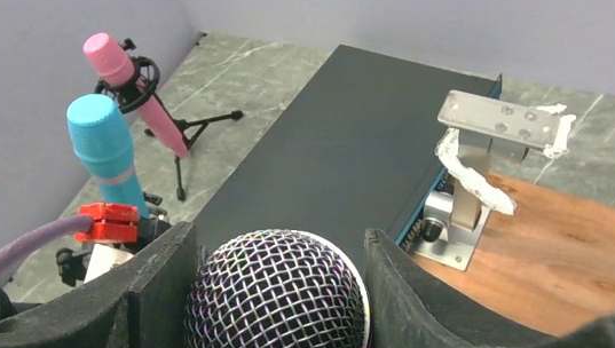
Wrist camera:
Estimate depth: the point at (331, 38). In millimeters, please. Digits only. 942
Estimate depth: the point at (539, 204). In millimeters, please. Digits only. 659
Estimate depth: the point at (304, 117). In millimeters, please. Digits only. 801
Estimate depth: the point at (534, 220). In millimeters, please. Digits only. 648
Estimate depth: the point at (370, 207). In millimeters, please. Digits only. 669
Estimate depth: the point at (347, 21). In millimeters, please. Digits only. 884
